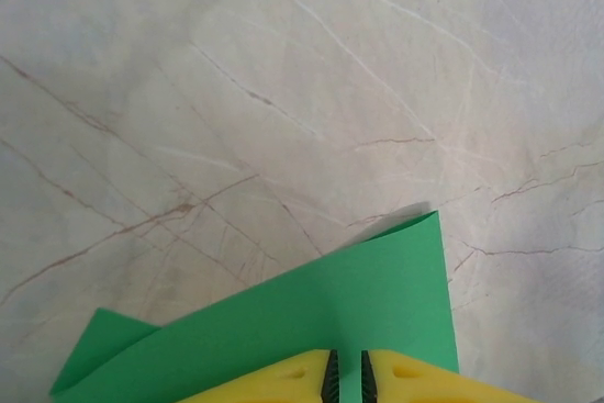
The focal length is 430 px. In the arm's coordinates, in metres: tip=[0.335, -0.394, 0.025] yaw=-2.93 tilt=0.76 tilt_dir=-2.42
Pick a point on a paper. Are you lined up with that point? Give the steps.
Paper: pixel (330, 305)
Spot straight below the gripper: (338, 364)
Offset right in the image: about -0.002 m
Offset up in the image: about 0.014 m
Image right, in the arm's axes = (cos(yaw), sin(yaw)) = (cos(-2.93), sin(-2.93)) = (-0.978, -0.210)
Image up, in the arm's axes = (-sin(yaw), cos(yaw)) = (0.210, -0.978)
Move = offset right * image right + offset up * image up = -0.002 * (-0.978, -0.210) + 0.014 * (0.210, -0.978) = (0.005, -0.013) m
New position = tip + move = (0.335, -0.394) + (0.005, -0.013) = (0.340, -0.407) m
Distance to move = sqrt(0.005^2 + (-0.013)^2) = 0.014 m
Lined up (within 0.02 m)? 0.014 < 0.02, so yes
